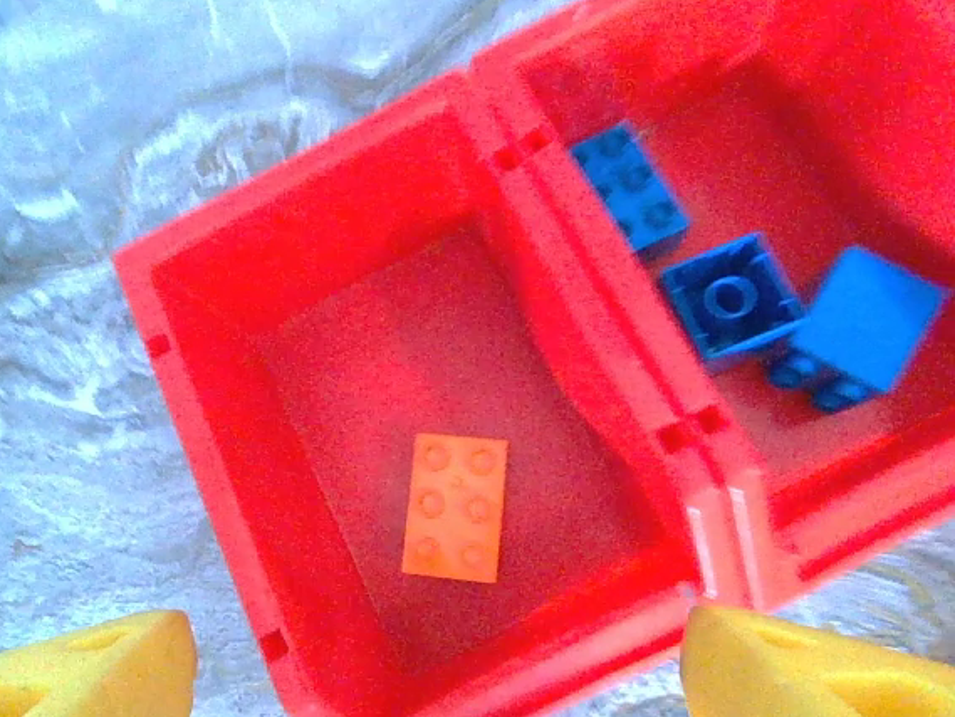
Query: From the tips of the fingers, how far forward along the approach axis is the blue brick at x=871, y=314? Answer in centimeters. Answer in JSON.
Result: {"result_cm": 12.6}
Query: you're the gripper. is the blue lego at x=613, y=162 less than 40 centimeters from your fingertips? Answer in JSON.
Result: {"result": true}
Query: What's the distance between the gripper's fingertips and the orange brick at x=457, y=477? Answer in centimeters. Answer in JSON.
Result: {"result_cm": 13.1}
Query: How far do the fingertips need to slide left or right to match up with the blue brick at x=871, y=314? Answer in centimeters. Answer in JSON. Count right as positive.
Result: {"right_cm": 13.5}
